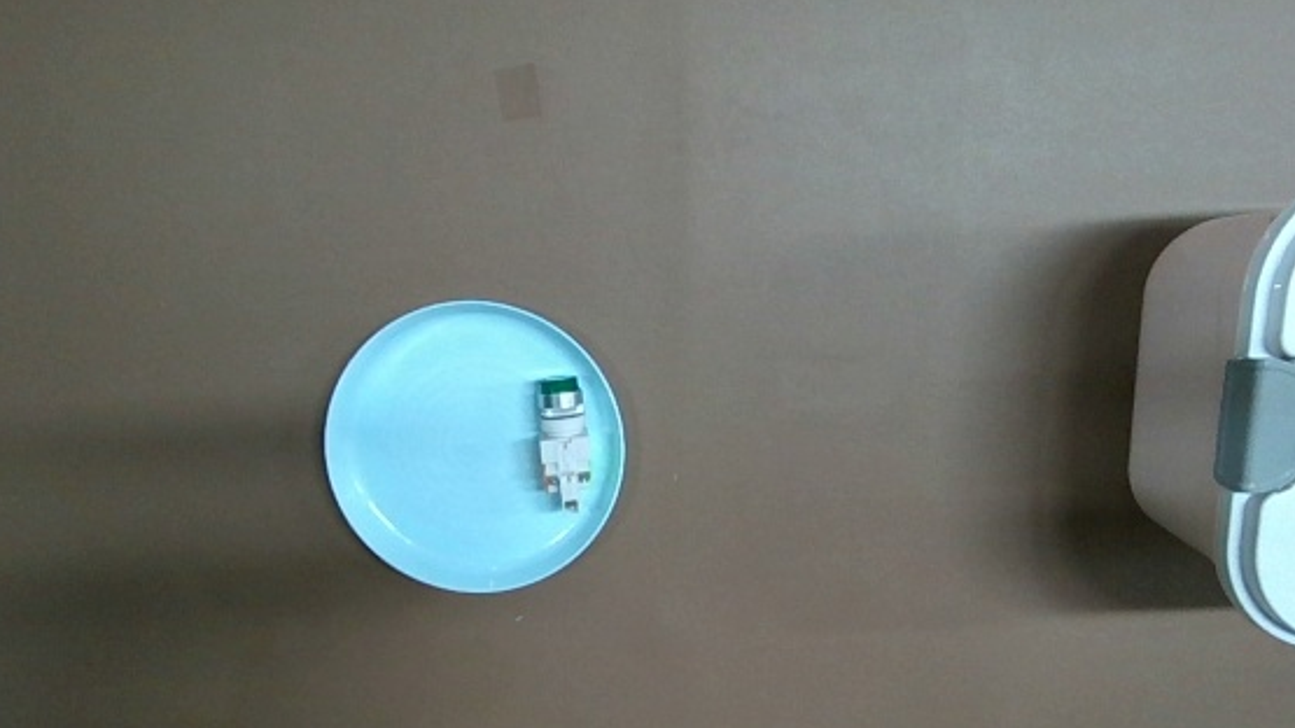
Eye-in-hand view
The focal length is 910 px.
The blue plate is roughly 19 centimeters across.
